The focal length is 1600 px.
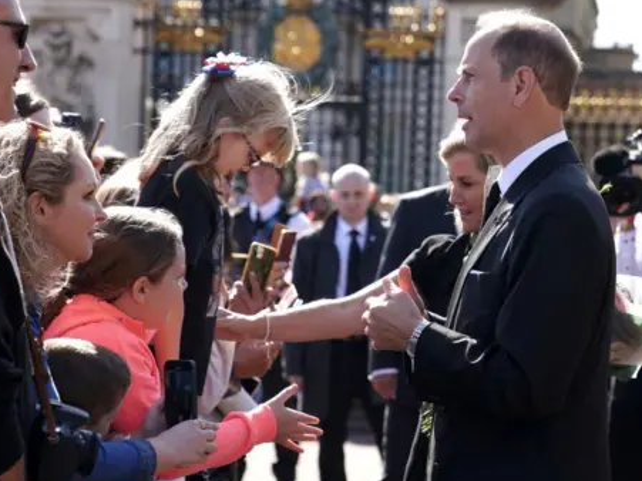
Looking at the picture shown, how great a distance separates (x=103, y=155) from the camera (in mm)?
5993

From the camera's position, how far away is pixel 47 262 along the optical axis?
11.6ft

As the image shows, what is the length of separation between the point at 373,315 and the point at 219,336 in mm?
1153

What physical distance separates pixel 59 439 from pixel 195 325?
157 centimetres

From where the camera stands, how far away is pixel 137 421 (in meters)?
3.71

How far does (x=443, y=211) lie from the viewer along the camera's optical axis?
6.89 meters

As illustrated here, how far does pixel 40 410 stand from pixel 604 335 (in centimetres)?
139

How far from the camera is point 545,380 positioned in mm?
3563

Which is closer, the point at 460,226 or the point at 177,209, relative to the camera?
the point at 177,209

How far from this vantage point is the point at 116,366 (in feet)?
11.5

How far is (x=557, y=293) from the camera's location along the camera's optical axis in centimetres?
360

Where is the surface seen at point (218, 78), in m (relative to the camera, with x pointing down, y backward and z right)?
(-0.49, -4.83, -0.31)

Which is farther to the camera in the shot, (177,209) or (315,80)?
(315,80)

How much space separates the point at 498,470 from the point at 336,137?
43.4 ft

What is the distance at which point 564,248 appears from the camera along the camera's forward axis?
11.9 ft

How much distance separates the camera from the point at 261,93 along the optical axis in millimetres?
4786

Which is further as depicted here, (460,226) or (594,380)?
(460,226)

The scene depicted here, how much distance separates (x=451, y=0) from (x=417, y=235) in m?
9.29

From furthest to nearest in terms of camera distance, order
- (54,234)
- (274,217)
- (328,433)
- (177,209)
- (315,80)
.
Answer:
(315,80) → (274,217) → (328,433) → (177,209) → (54,234)

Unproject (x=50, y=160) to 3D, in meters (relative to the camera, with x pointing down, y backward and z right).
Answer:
(-0.18, -3.55, -0.60)

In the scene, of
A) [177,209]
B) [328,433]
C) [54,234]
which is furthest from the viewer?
[328,433]

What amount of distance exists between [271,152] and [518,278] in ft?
4.54

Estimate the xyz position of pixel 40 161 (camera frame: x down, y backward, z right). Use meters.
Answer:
(-0.18, -3.54, -0.62)
